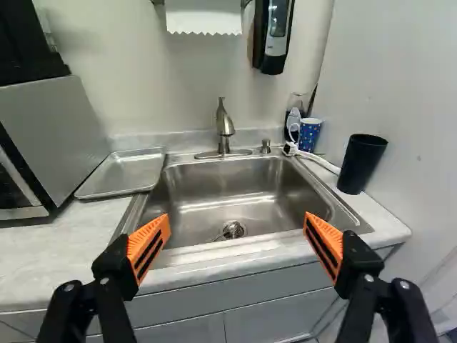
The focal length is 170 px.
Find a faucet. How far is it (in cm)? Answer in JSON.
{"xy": [224, 124], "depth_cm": 51.0}
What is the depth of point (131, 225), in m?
0.43
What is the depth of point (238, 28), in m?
0.47
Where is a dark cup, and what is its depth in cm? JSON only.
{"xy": [365, 149], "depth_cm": 44.6}
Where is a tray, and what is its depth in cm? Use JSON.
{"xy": [129, 171], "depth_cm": 66.7}
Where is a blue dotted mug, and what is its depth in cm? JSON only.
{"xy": [310, 125], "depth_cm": 69.1}
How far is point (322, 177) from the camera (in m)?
0.61
